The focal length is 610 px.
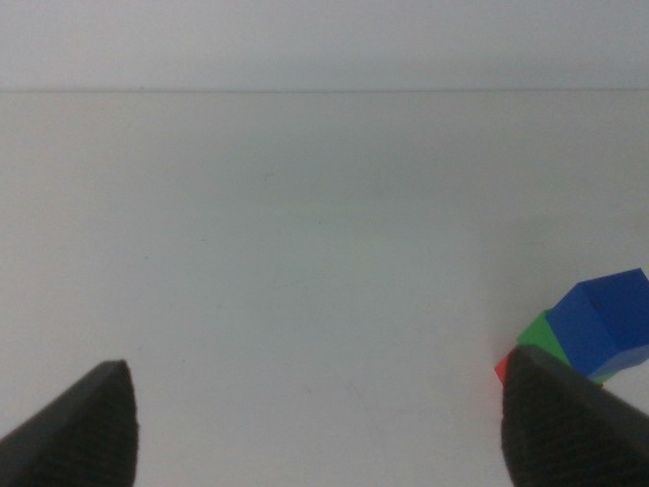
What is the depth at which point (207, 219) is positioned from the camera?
588 millimetres

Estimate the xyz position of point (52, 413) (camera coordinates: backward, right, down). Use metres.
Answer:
(-0.093, -0.042, 0.026)

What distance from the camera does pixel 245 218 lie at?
0.59 metres

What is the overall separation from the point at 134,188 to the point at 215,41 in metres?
0.17

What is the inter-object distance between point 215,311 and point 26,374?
0.517 feet

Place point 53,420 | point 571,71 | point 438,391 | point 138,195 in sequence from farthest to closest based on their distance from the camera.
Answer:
point 571,71 → point 138,195 → point 438,391 → point 53,420

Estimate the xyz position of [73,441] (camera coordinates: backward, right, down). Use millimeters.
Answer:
(-90, -37, 29)

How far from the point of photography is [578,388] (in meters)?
0.10

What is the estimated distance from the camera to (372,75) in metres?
0.68

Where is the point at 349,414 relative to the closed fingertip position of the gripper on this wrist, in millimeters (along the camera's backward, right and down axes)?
(-373, 19, 108)

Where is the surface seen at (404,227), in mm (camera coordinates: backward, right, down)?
(-600, 79, -15)

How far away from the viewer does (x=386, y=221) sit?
60.4 centimetres

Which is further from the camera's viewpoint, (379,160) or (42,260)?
(379,160)

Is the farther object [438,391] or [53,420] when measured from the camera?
[438,391]

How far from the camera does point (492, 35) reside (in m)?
0.65

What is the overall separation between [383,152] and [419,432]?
299 millimetres

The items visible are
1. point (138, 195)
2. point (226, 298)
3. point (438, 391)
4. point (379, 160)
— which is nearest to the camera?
point (438, 391)

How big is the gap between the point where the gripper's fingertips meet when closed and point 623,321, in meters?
0.33

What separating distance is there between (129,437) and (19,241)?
0.51 meters

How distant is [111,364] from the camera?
0.11 m

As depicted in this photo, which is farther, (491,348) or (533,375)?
(491,348)

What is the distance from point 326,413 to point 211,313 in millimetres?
132

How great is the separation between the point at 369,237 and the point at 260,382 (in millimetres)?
178

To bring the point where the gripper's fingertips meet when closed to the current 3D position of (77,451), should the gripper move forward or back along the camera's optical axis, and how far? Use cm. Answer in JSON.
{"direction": "back", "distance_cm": 2.8}

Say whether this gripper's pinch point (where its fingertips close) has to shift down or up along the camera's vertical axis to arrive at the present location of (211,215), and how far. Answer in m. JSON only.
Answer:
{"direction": "up", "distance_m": 0.056}

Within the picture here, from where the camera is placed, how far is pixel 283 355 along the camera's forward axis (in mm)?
516

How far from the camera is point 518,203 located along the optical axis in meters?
0.63
